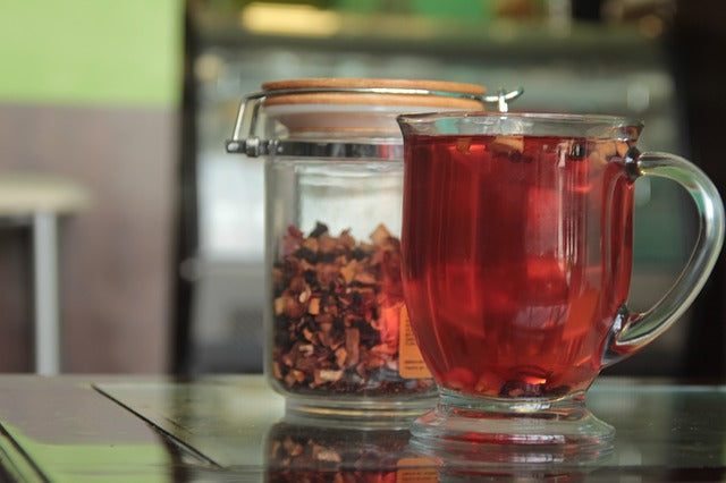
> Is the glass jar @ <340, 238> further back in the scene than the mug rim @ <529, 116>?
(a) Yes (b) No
(a) Yes
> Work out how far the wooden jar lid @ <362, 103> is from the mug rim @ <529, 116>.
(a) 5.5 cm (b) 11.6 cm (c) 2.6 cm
(b) 11.6 cm
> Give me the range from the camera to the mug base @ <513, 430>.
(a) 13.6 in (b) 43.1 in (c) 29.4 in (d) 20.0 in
(c) 29.4 in
